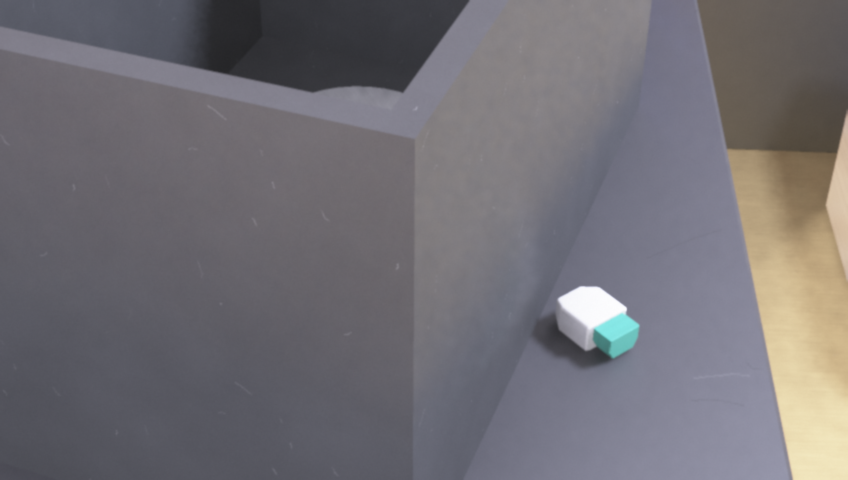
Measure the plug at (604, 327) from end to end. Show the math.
True size ≈ 3.2 cm
Opposite edges: (563, 297), (630, 347)
Size in the image = sqrt((630 - 563)^2 + (347 - 297)^2) = 84 px
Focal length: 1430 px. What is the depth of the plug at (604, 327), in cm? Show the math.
Distance = focal length * true size / size in the image = 1430 * 3.2 / 84 = 54.5 cm
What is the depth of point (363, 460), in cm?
42.2
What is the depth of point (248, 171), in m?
0.371
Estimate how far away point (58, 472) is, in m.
0.482
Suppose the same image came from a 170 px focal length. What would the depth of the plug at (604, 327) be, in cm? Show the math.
Distance = focal length * true size / size in the image = 170 * 3.2 / 84 = 6.5 cm
